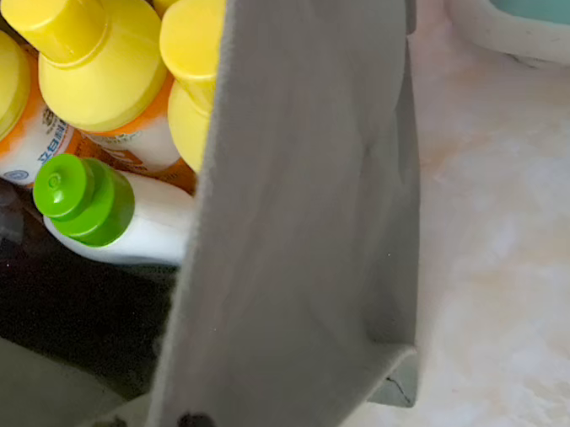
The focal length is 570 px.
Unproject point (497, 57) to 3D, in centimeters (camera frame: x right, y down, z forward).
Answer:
(12.9, -9.4, 38.8)

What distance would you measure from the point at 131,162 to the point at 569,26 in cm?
25.3

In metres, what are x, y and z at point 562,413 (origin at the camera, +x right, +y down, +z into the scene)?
(0.134, 0.091, 0.344)

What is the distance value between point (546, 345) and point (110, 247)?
244mm

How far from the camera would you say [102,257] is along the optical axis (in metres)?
0.233

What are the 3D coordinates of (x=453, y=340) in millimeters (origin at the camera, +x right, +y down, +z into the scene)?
(88, 63, 359)

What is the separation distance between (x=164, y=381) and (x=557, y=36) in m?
0.335

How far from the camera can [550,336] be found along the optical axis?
352 mm

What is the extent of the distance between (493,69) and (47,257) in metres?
0.292

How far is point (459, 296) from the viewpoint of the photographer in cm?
36.3

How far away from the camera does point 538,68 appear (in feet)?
1.251

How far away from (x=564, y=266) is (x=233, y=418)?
0.287 meters

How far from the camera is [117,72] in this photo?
0.197 metres

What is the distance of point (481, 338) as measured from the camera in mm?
356

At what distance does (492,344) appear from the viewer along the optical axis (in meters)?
0.355

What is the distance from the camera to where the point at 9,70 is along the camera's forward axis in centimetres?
21.2

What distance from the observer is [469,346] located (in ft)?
1.169
